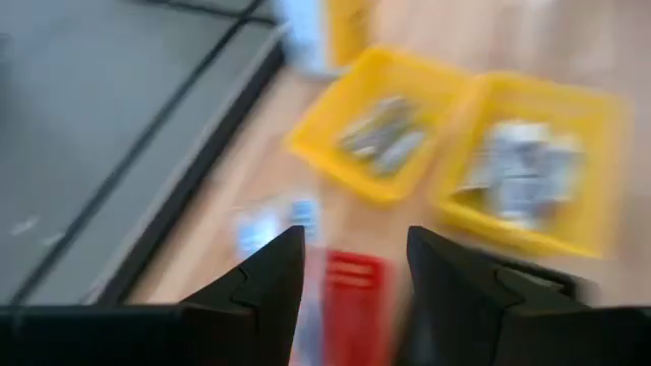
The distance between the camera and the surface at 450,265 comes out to 76mm.
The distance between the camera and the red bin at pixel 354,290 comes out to 252mm.
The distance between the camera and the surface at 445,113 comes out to 335mm.
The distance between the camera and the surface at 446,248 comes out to 85mm.
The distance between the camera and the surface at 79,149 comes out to 1515mm.
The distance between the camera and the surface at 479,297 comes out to 65mm.
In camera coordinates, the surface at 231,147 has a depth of 367mm.
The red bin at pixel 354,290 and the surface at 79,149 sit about 1742mm from each other.
